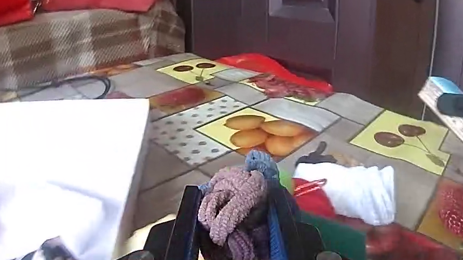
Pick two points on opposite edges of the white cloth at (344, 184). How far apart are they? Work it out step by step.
Real span ≈ 3.8 cm
Opposite edges: (343, 215), (346, 167)
Span in pixels = √((346 - 343)² + (215 - 167)²) = 48 px
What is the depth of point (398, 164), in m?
0.33
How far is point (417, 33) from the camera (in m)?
0.50
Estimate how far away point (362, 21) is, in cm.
70.0
